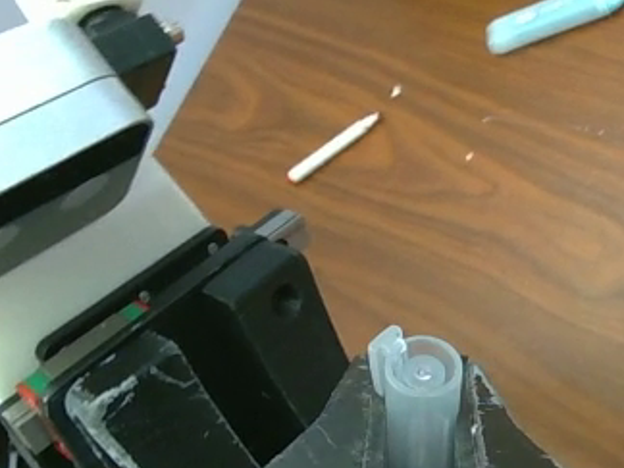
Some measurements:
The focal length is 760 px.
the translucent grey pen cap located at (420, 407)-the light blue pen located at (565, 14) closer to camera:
the translucent grey pen cap
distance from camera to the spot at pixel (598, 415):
14.4 inches
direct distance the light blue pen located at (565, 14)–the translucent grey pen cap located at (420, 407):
15.8 inches
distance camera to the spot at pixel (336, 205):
21.0 inches
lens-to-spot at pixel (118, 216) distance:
6.7 inches
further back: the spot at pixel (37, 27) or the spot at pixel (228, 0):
the spot at pixel (228, 0)
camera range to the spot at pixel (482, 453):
3.6 inches
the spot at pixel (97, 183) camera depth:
5.5 inches
